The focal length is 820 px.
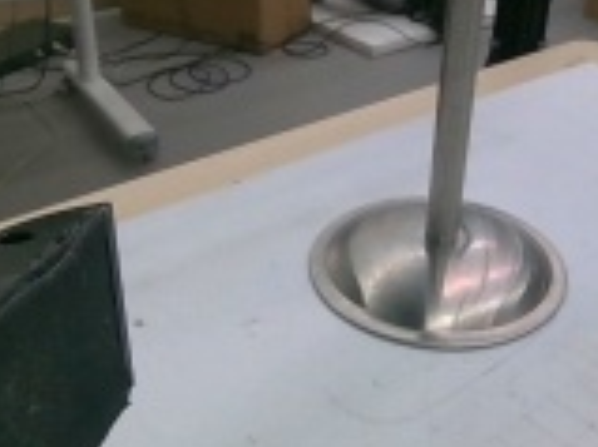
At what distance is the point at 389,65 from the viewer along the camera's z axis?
2.342m

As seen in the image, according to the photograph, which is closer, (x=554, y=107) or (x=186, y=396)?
(x=186, y=396)

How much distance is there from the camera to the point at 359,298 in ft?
1.463

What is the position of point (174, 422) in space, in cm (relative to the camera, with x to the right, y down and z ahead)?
(-5.4, 8.9, 37.9)

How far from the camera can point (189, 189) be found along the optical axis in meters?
0.554

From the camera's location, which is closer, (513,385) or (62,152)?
(513,385)

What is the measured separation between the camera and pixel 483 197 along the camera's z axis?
0.541 meters

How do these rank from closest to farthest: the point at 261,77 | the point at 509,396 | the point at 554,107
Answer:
the point at 509,396 < the point at 554,107 < the point at 261,77

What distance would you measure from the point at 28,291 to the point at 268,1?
2.388 meters

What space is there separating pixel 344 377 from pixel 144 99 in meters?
1.828

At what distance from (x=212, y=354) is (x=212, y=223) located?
0.397 ft

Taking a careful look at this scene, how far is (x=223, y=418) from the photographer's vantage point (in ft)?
1.244

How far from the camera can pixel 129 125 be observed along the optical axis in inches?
74.53

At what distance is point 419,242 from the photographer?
48.5 cm

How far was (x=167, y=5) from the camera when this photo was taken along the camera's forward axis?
8.198 ft

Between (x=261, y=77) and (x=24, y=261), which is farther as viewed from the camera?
(x=261, y=77)

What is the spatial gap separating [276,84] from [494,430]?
1.932 m

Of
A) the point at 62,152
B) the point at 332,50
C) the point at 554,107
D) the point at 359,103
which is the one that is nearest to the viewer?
the point at 554,107

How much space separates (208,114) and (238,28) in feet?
1.520

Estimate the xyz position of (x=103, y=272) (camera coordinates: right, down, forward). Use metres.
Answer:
(-0.020, 0.005, 0.091)

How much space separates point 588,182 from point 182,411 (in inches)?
12.98

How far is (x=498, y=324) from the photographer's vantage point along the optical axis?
1.395 ft

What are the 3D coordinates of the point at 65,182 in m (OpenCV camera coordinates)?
(-0.483, -0.089, 1.809)
